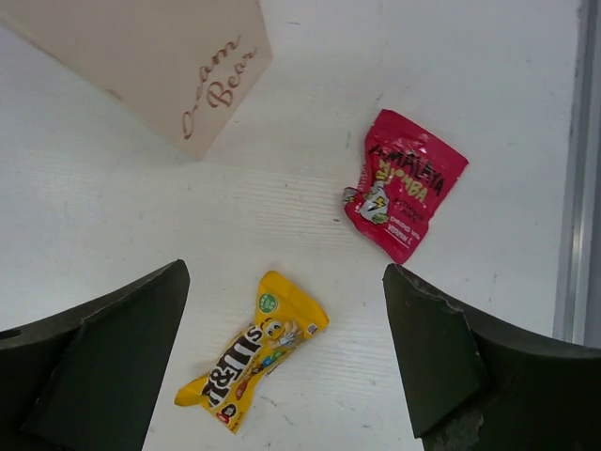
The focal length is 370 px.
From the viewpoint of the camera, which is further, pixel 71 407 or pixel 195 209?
pixel 195 209

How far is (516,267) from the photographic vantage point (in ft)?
1.01

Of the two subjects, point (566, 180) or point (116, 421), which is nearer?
point (116, 421)

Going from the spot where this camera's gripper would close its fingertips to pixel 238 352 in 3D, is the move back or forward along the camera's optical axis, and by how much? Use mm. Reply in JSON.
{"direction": "forward", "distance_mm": 124}

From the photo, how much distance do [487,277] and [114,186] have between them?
32.7cm

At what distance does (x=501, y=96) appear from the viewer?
0.31 meters

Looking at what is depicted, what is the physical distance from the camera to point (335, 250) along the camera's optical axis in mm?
310

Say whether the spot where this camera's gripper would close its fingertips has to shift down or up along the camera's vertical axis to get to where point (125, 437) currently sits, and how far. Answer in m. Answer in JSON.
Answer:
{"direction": "down", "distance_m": 0.039}

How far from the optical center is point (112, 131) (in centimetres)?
31.4

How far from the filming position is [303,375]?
30.8 centimetres

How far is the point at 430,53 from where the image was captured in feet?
1.03

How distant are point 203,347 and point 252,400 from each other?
2.35 inches

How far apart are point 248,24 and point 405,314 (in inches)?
8.74

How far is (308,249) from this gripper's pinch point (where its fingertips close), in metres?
0.16

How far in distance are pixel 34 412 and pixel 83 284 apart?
0.928 feet

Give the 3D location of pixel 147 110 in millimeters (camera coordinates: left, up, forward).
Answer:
(87, 68, 207)

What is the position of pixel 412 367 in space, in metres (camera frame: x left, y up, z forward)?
(-0.036, -0.043, 0.116)

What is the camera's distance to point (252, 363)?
28.3 centimetres

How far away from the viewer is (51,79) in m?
0.32

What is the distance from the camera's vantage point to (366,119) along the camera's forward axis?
31.2 cm

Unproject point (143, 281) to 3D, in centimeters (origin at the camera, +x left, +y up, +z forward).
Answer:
(5.1, -1.6, 11.9)

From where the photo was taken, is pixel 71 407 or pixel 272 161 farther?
pixel 272 161

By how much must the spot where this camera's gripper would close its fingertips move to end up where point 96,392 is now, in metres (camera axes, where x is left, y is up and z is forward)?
(0.041, -0.021, -0.065)

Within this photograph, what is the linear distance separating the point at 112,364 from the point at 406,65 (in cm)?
31.4

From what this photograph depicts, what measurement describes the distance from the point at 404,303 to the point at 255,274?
199mm
